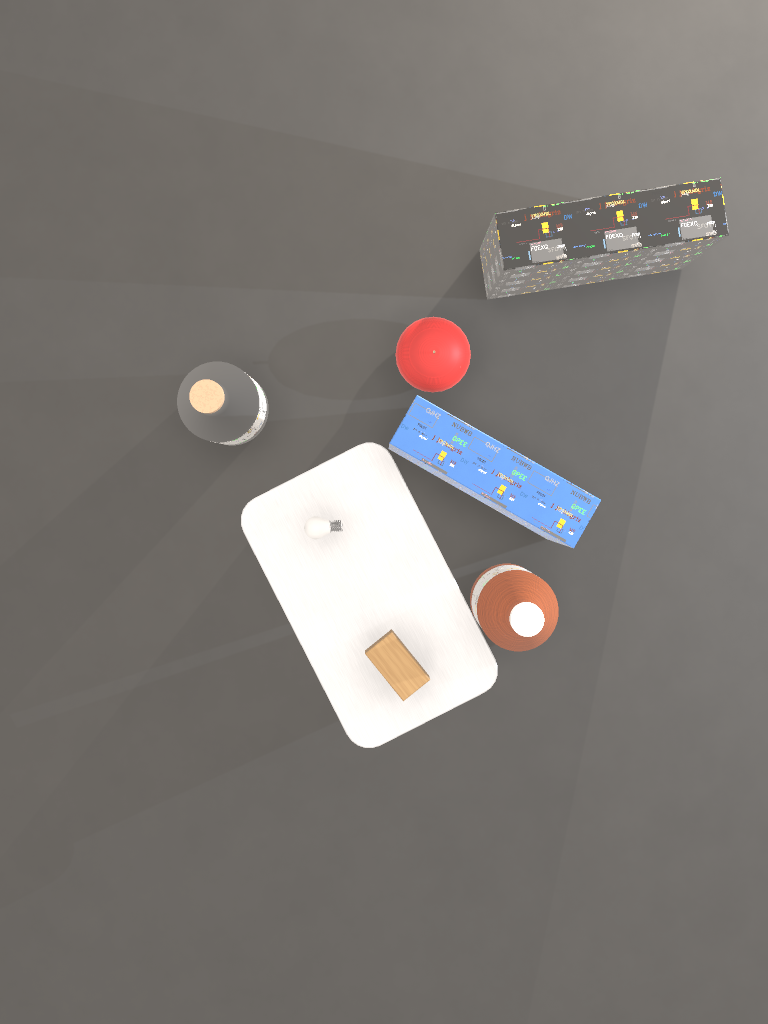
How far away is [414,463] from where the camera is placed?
6.666ft

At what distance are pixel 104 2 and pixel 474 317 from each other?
0.504 m

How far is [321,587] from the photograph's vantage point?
1.881 metres

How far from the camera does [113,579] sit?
2.047 metres

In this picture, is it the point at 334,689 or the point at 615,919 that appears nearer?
the point at 334,689

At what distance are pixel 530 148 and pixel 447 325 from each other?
8.49 inches

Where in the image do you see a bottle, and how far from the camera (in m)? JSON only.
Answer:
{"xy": [514, 607], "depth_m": 1.759}

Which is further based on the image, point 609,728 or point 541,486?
point 609,728

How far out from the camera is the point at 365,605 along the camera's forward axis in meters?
1.882

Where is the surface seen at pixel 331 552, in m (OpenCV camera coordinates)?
(-0.050, 0.039, 1.881)

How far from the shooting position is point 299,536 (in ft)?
6.170

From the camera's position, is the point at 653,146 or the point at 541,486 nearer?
the point at 541,486

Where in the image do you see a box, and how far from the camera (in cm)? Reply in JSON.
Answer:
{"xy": [493, 473], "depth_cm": 175.8}

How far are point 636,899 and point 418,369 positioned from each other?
0.599 metres

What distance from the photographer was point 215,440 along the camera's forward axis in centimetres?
185.7

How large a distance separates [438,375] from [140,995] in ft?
2.355

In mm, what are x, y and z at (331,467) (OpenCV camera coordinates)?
(-50, -43, 1880)

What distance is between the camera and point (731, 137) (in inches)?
80.34

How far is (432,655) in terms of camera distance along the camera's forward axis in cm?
188.2
